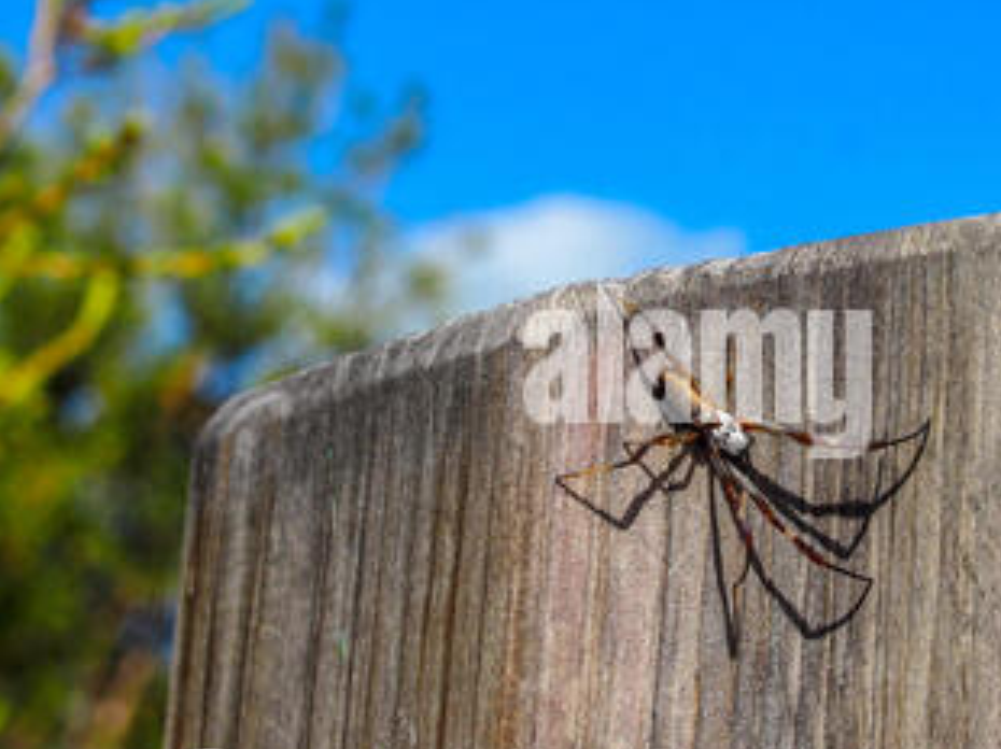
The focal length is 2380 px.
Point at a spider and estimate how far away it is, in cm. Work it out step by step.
Pixel: (744, 489)
Edges: (605, 295), (870, 585)
Span in the image = sqrt((870 - 605)**2 + (585 - 295)**2) = 393 px
Actual span ~ 5.4 cm
Depth = focal length * actual span / span in the image = 2380 * 5.4 / 393 = 32.7 cm
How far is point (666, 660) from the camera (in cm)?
32.8
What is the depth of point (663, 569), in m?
0.331
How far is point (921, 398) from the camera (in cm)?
30.4
